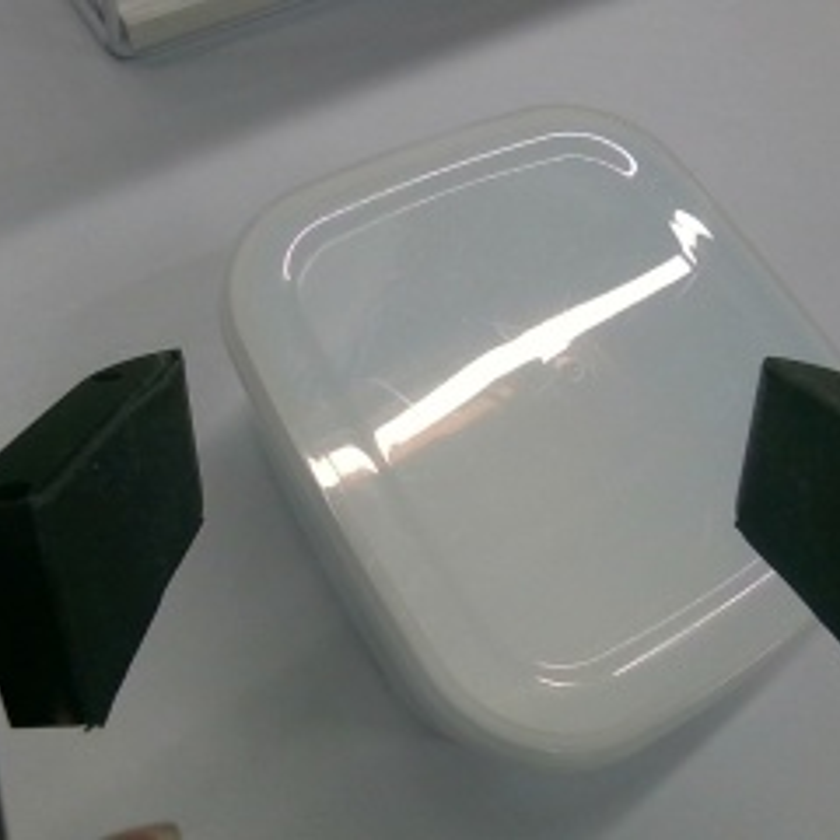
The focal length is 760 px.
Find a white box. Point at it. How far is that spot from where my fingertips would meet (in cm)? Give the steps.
Where the fingertips would meet: pixel (453, 387), depth ≈ 10.8 cm
White box: pixel (519, 435), depth ≈ 14.1 cm
Forward = object depth - fingertip depth = 14.1 - 10.8 = 3.3 cm
Right of the fingertips ≈ 1.4 cm
Down from the fingertips ≈ 0.7 cm
Total distance = √(forward² + right² + down²) = √(3.3² + 1.4² + 0.7²) = 3.7 cm
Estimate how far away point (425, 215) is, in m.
0.158
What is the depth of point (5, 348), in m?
0.200
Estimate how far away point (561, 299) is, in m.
0.154
